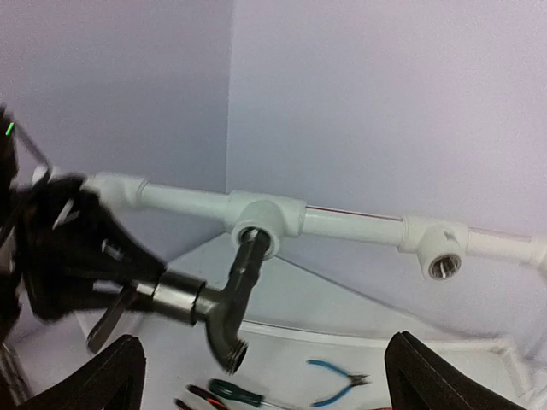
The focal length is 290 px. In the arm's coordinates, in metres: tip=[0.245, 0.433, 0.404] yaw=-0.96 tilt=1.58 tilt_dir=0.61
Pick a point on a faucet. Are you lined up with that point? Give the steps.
Faucet: pixel (184, 297)
Going straight down, the gripper lands: below the picture
Error right in the picture ≈ -0.046 m
Error up in the picture ≈ 0.059 m
Picture right, in the arm's axes = (cos(yaw), sin(yaw)) = (cos(-0.96), sin(-0.96)) = (0.574, -0.819)
Picture up, in the arm's axes = (-sin(yaw), cos(yaw)) = (0.819, 0.574)
Move = error right × picture right + error up × picture up = -0.046 × (0.574, -0.819) + 0.059 × (0.819, 0.574) = (0.022, 0.072) m
Goal = tip + move = (0.245, 0.433) + (0.022, 0.072) = (0.267, 0.505) m
Distance to move = √(0.022² + 0.072²) = 0.075 m
Lined up (within 0.02 m)? 0.075 ≥ 0.02, so no
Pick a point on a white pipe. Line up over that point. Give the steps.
White pipe: pixel (350, 222)
Going straight down, the gripper lands: below the picture
Error right in the picture ≈ 0.072 m
Error up in the picture ≈ 0.144 m
Picture right, in the arm's axes = (cos(yaw), sin(yaw)) = (cos(-0.96), sin(-0.96)) = (0.574, -0.819)
Picture up, in the arm's axes = (-sin(yaw), cos(yaw)) = (0.819, 0.574)
Move = error right × picture right + error up × picture up = 0.072 × (0.574, -0.819) + 0.144 × (0.819, 0.574) = (0.159, 0.024) m
Goal = tip + move = (0.245, 0.433) + (0.159, 0.024) = (0.404, 0.457) m
Distance to move = √(0.159² + 0.024²) = 0.161 m
Already lined up (within 0.02 m)? 0.161 ≥ 0.02, so no
